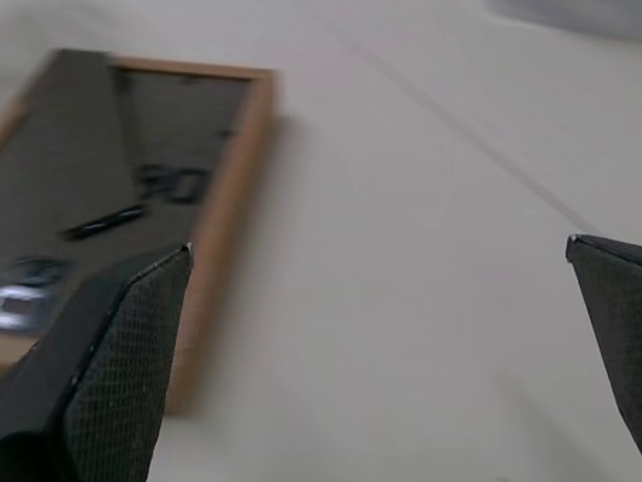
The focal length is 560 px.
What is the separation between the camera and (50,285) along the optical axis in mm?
185

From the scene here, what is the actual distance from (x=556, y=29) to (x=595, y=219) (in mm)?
154

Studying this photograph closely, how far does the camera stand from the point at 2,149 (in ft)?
0.742

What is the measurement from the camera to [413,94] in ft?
0.900

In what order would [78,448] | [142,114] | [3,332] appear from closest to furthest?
[78,448]
[3,332]
[142,114]

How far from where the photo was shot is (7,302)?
0.181 meters

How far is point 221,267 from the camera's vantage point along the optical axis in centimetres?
20.0

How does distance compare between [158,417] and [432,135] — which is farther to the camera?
[432,135]

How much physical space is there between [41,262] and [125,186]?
0.135 feet

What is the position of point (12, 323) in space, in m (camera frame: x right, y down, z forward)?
(-0.096, 0.026, 0.176)

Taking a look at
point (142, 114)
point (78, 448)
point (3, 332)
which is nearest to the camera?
point (78, 448)

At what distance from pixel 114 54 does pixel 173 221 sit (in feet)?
0.464

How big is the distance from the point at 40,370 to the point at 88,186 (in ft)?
0.540

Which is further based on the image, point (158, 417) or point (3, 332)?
point (3, 332)

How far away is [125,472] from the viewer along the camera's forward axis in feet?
0.233

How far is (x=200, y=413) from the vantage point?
6.76 inches

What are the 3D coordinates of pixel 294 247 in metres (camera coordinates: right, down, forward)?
(-0.010, 0.002, 0.212)

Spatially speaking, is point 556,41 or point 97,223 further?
point 556,41

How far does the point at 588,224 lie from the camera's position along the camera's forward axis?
21.9 cm

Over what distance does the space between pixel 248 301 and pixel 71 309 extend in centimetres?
12.6

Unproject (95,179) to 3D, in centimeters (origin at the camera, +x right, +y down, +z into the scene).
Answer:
(-8.7, -2.4, 21.5)

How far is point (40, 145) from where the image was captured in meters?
0.227

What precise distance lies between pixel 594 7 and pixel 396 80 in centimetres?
13.7
